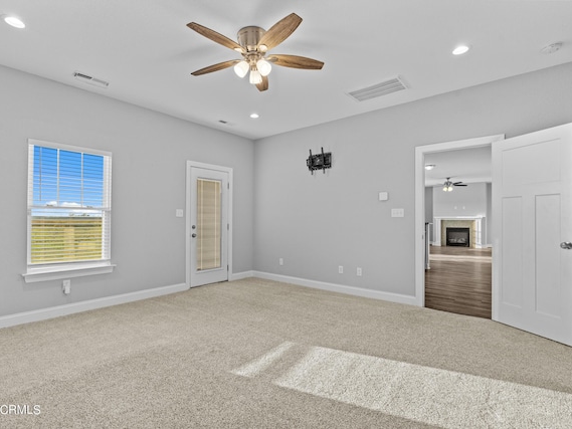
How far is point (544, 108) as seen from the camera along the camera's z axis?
11.1 ft

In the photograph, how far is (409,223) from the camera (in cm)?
427

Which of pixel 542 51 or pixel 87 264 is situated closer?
pixel 542 51

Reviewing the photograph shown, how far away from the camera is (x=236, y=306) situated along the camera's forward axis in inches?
158

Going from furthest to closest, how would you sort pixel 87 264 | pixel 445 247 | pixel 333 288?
1. pixel 445 247
2. pixel 333 288
3. pixel 87 264

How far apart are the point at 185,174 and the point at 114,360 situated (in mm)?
3080

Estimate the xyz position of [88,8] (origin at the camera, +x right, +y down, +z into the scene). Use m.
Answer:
(-1.50, -1.57, 2.29)

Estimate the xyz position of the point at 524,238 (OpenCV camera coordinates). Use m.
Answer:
(2.44, 0.25, 3.30)

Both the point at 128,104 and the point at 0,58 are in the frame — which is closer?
the point at 0,58

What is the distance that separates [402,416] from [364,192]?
3315 millimetres

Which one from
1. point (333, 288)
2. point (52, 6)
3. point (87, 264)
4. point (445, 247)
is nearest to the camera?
point (52, 6)

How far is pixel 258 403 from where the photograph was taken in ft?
6.18

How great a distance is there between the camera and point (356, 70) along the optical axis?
133 inches

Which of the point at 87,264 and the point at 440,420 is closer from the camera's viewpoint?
the point at 440,420

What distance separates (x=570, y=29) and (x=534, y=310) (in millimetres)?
2548

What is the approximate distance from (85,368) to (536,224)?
4227 millimetres

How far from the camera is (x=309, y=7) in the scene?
2.35 metres

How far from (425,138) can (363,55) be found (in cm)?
164

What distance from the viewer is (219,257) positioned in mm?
5518

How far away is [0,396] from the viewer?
1882 millimetres

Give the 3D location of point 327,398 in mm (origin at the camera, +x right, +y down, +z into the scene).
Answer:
(257, 1157, 1965)

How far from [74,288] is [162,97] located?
263 cm

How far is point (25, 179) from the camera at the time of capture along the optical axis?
10.7 feet
